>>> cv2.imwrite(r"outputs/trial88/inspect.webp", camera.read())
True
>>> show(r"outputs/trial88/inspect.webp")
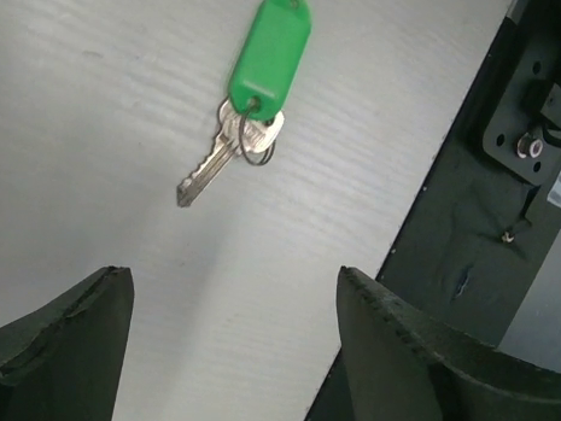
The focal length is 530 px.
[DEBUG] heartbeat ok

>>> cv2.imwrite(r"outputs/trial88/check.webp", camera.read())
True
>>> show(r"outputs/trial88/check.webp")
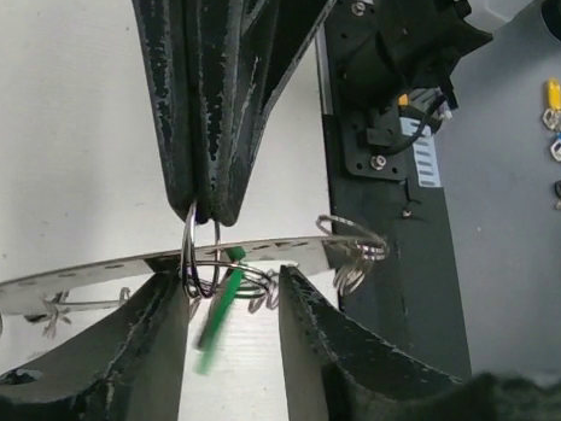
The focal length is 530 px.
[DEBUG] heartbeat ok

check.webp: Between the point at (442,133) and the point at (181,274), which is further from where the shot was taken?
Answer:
Between the point at (181,274) and the point at (442,133), the one lying at greater depth is the point at (442,133).
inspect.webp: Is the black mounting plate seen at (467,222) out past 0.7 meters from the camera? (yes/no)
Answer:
No
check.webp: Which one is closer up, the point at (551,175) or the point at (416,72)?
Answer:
Of the two, the point at (551,175) and the point at (416,72), the one nearest the camera is the point at (416,72).
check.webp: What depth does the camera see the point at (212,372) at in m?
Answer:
The point at (212,372) appears at a camera distance of 0.38 meters.
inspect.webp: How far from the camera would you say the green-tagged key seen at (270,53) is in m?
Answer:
The green-tagged key seen at (270,53) is at a depth of 0.20 meters.
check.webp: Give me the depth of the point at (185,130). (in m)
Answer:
Measured from the camera, the point at (185,130) is 0.10 meters away.
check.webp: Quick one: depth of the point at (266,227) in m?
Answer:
The image puts the point at (266,227) at a depth of 0.44 meters.
